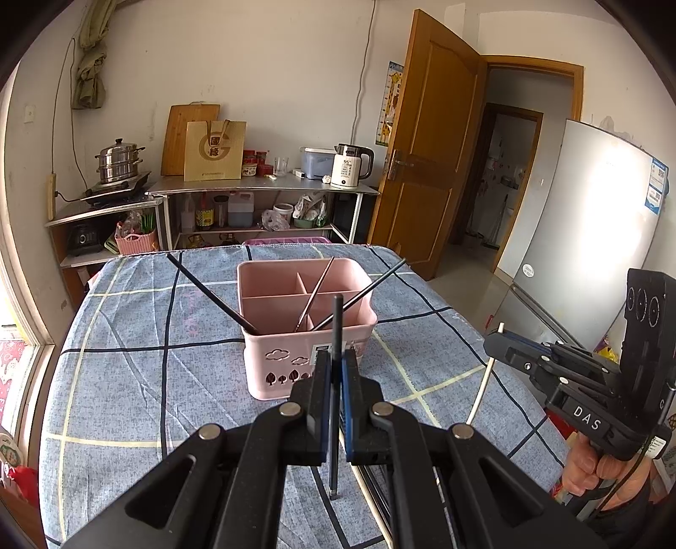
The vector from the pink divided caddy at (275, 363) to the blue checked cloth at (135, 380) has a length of 20.5 cm.
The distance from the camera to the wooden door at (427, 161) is 138.7 cm.
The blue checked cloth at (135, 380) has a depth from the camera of 25.7 cm.
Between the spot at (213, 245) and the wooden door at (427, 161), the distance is 144.0 cm.
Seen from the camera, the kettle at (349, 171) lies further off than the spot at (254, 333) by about 97.8 cm.
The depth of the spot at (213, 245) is 151.5 cm.
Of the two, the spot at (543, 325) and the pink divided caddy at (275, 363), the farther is the spot at (543, 325).
